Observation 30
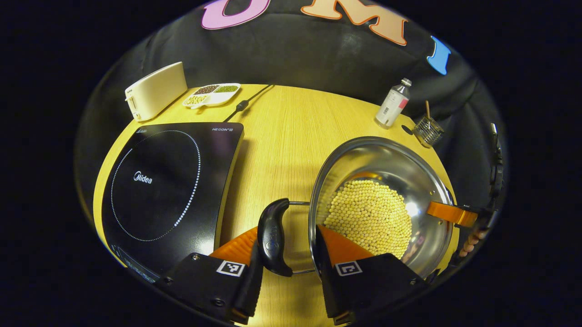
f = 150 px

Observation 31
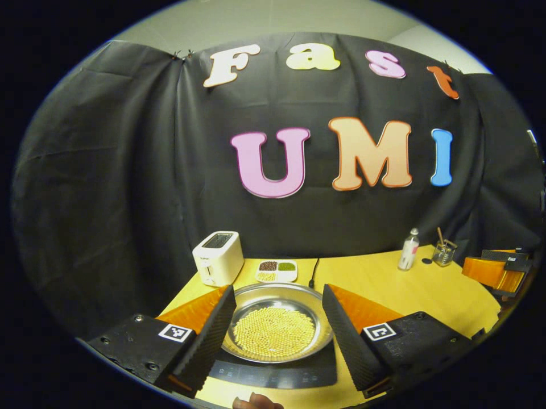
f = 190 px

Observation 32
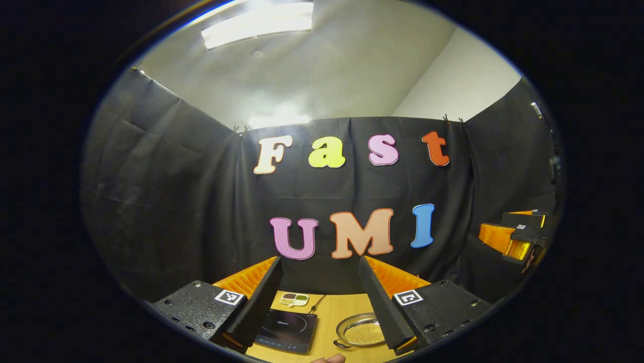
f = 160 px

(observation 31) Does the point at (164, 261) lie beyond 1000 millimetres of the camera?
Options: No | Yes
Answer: No
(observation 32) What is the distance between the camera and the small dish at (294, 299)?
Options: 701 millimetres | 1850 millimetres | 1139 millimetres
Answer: 701 millimetres
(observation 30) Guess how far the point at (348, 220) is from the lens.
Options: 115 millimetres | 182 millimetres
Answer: 182 millimetres
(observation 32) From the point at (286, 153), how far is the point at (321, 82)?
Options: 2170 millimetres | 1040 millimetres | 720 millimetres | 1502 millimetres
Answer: 1502 millimetres
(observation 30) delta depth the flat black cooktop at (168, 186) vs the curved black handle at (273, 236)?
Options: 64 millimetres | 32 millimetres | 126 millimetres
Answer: 32 millimetres
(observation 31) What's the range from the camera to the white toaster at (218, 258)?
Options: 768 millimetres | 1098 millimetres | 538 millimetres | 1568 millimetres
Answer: 538 millimetres
